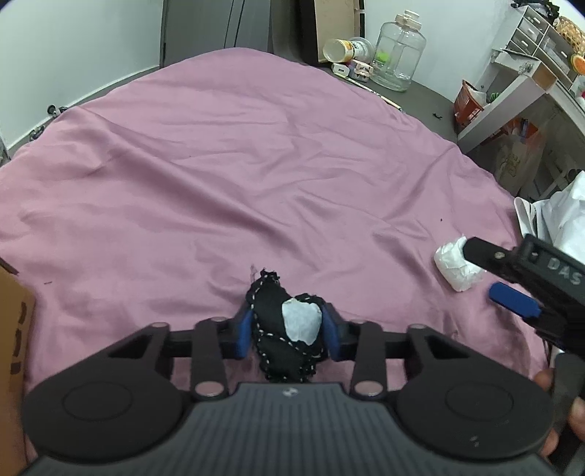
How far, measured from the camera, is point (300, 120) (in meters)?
0.281

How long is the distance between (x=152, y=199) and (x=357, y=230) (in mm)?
158

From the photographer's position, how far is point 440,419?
4.4cm

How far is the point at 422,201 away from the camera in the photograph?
0.246m

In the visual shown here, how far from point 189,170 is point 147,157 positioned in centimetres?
3.8

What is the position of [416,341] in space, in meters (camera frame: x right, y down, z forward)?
(0.043, 0.033, 0.081)

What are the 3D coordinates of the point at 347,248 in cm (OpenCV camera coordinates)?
(4.3, 0.3, 19.7)

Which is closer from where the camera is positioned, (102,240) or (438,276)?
(102,240)

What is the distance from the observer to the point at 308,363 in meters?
0.126

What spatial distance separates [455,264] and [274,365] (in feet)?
0.539

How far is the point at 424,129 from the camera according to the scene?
0.343 meters

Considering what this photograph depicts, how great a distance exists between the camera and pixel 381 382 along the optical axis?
6.2 centimetres

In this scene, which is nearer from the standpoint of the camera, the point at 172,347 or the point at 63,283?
the point at 172,347

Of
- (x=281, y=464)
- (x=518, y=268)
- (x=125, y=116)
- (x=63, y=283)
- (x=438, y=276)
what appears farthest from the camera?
(x=125, y=116)

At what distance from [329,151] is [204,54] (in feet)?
0.989

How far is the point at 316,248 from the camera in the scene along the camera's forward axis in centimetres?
19.0

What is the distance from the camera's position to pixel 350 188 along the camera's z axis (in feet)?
0.774

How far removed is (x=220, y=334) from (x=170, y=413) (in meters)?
0.050

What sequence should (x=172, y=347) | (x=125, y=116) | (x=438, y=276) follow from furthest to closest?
(x=125, y=116), (x=438, y=276), (x=172, y=347)

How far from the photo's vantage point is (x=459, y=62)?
0.565m

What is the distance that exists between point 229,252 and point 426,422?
0.150m

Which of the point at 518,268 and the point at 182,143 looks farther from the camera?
the point at 182,143

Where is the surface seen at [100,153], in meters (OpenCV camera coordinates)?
(-0.165, -0.079, 0.187)
